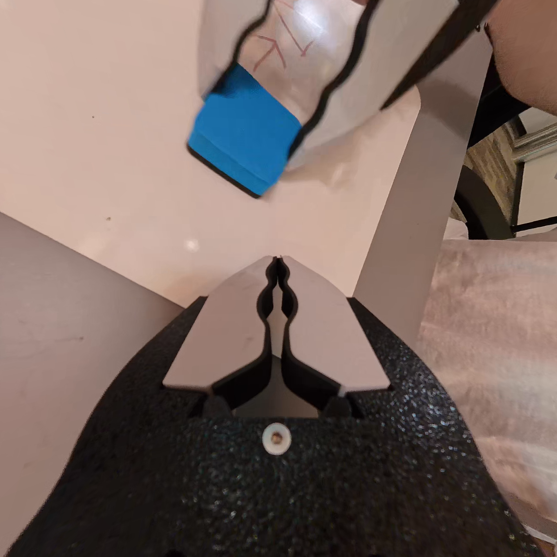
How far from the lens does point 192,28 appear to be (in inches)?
5.30

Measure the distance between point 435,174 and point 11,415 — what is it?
0.369 metres

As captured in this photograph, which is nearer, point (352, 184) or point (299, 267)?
point (299, 267)

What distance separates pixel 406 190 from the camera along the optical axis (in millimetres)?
232

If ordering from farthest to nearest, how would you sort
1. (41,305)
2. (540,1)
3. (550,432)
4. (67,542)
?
(540,1)
(550,432)
(41,305)
(67,542)

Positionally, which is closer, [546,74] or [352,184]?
[352,184]

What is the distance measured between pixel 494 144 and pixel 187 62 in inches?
148.95

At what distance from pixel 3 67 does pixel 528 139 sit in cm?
452.8

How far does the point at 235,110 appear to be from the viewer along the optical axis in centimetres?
11.9

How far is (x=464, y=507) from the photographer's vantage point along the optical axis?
40 millimetres

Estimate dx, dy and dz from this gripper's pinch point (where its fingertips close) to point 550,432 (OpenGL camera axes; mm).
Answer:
(204, -125, -31)

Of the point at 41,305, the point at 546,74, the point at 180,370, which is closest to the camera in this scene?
the point at 180,370

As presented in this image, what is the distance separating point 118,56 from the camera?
0.114 metres

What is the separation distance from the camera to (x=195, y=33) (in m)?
0.136

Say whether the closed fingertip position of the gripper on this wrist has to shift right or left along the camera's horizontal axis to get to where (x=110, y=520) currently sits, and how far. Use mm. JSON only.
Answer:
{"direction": "left", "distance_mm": 27}

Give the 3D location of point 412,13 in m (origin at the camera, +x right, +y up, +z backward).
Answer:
(0.053, 0.105, -0.093)

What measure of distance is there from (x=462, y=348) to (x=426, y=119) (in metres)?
0.250

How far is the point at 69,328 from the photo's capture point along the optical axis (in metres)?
0.097

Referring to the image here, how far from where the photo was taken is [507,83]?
0.270m

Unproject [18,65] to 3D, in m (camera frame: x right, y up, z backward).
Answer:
(-0.107, 0.087, -0.096)

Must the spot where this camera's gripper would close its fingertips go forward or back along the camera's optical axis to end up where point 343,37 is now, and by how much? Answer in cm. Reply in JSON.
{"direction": "forward", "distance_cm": 5.9}

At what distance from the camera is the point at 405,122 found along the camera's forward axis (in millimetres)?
241

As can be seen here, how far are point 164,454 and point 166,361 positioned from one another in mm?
27

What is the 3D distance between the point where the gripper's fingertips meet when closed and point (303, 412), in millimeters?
98

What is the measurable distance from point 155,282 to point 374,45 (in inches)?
5.61

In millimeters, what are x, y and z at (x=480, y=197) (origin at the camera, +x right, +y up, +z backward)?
(382, 153, -443)

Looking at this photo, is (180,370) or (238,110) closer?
(180,370)
